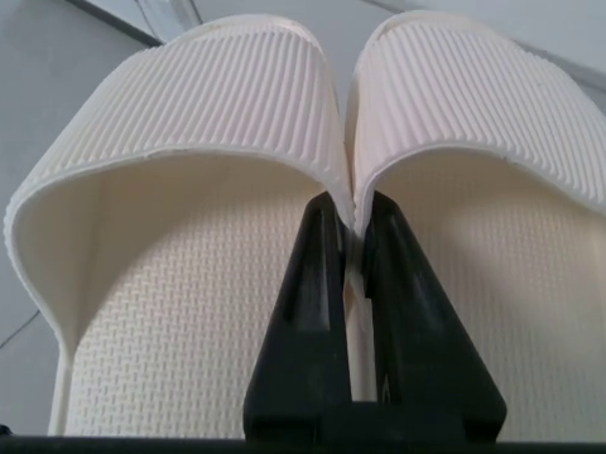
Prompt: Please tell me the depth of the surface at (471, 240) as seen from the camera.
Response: It's about 15 cm away.

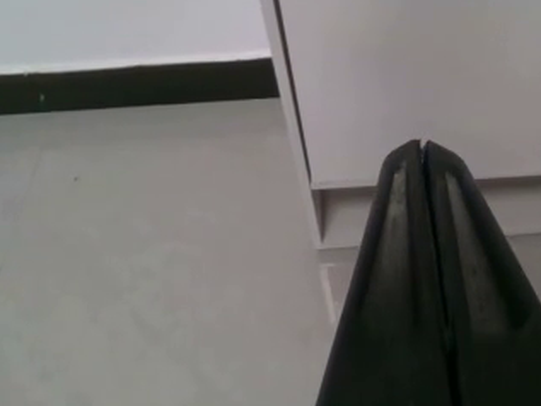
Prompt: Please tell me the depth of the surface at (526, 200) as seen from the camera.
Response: It's about 55 cm away.

